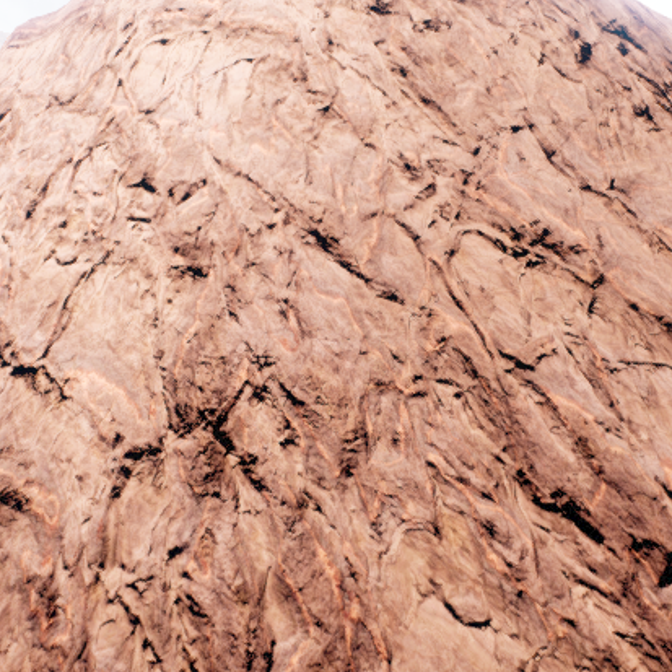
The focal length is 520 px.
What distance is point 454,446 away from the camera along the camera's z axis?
2843 millimetres

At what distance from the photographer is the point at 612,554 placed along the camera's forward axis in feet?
8.15

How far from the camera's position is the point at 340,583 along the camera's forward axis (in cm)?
250

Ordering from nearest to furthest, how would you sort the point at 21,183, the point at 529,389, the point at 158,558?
the point at 158,558
the point at 529,389
the point at 21,183

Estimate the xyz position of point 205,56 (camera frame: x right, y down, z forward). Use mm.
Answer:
(-1188, -2569, 5070)

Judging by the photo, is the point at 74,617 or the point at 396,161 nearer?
the point at 74,617

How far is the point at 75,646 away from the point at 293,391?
5.54 ft

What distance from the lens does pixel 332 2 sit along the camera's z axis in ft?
16.4

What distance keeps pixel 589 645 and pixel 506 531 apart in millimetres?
602

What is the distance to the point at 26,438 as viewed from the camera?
3353 millimetres

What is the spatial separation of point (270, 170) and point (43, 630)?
3328 millimetres

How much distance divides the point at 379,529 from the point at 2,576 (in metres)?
2.07

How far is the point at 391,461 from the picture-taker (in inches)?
112

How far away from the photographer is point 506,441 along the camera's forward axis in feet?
9.35

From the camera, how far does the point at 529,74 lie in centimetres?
435

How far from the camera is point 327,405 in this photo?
3.05 m

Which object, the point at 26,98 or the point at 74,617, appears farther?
the point at 26,98

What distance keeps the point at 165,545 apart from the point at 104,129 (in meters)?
3.94

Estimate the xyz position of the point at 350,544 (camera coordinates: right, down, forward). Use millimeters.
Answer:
(80, 1074, 2605)

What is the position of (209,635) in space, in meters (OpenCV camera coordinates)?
(-0.61, 1.45, 2.45)

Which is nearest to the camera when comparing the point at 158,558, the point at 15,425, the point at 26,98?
the point at 158,558

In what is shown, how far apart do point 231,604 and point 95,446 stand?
1343 millimetres

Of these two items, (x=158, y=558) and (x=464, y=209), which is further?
(x=464, y=209)
